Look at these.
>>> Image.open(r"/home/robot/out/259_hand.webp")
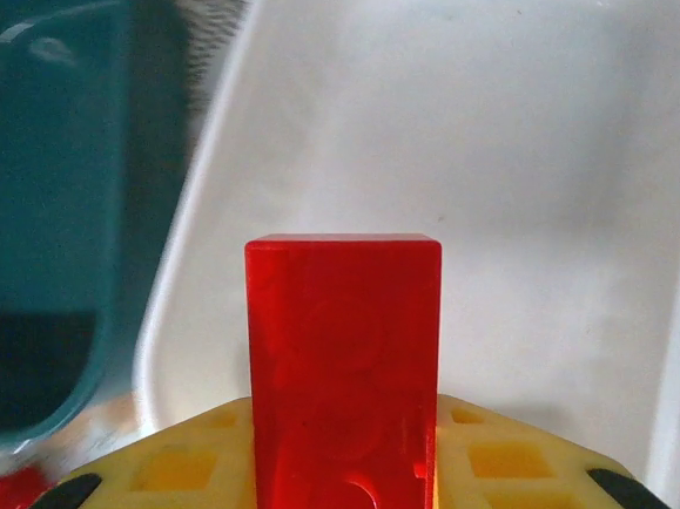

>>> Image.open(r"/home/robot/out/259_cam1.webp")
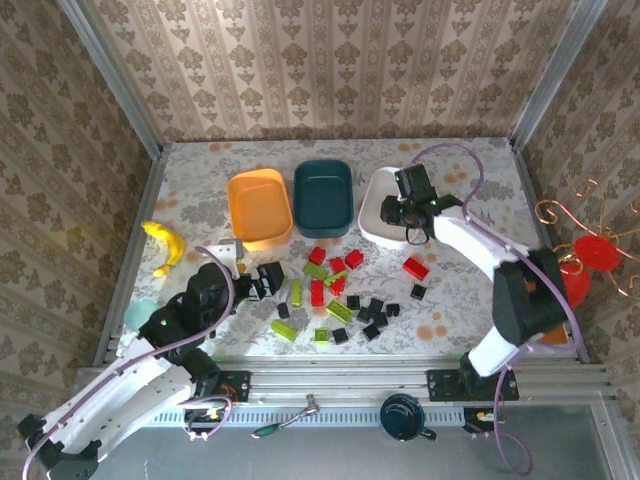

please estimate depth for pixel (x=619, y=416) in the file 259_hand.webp Its depth is about 17.6 centimeters.
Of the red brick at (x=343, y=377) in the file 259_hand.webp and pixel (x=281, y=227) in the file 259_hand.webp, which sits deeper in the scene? That's pixel (x=281, y=227) in the file 259_hand.webp.
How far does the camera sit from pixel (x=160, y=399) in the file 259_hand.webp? Pixel (x=160, y=399) in the file 259_hand.webp sits about 15.7 centimeters away.
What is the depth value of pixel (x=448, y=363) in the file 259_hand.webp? The depth is 19.2 centimeters.
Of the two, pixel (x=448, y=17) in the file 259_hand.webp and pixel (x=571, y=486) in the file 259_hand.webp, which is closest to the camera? It's pixel (x=571, y=486) in the file 259_hand.webp.
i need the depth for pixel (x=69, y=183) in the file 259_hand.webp About 25.3 centimeters.
